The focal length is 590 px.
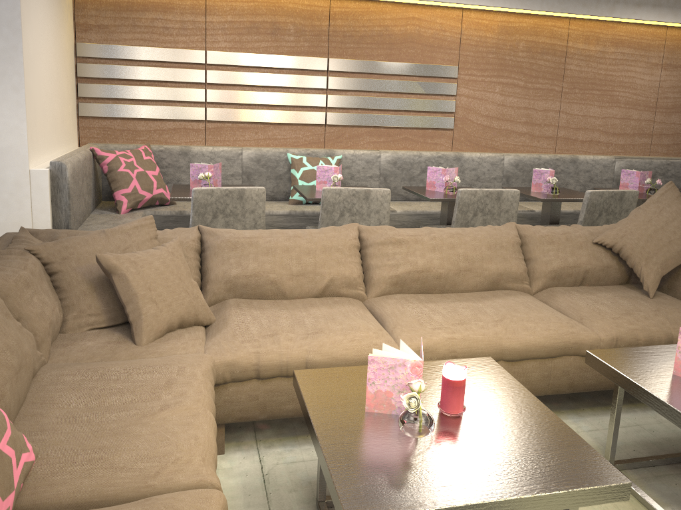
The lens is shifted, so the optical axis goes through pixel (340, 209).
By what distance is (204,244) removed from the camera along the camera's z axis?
245cm

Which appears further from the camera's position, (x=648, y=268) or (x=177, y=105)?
(x=177, y=105)

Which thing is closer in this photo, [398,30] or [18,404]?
[18,404]

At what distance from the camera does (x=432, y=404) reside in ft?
5.29

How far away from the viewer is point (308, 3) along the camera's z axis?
435 cm

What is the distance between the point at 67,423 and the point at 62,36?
2926 millimetres

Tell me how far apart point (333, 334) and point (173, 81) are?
279 centimetres

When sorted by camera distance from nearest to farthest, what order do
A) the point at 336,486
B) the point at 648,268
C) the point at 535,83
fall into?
the point at 336,486
the point at 648,268
the point at 535,83

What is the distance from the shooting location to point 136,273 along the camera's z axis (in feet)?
6.57

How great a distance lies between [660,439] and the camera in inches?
88.2

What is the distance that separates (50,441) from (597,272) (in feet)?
7.69

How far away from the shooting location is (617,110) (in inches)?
202

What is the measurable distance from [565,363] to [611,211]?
1.63 metres

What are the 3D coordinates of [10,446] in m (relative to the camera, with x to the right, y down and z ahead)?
(-0.67, 0.48, 1.19)

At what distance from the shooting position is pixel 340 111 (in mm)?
4563

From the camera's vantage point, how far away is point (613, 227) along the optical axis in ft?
9.13

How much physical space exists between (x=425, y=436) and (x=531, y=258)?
5.00 feet

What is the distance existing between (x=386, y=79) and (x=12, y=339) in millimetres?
3559

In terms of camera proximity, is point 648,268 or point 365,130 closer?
point 648,268

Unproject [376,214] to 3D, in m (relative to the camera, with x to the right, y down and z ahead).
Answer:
(0.19, 0.03, 3.21)

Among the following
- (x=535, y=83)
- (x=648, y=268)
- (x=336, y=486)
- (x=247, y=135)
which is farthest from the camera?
(x=535, y=83)

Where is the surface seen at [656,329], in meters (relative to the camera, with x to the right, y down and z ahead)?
(1.26, 0.48, 2.35)

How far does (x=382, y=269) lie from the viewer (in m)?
2.53
